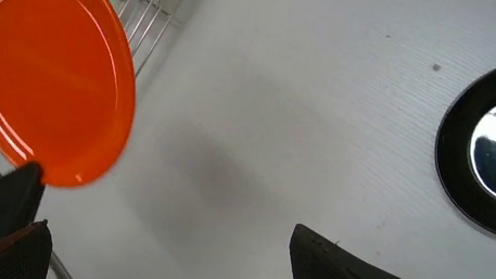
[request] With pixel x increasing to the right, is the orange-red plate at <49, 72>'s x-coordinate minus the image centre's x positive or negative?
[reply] negative
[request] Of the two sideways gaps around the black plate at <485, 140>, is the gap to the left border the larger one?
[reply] yes
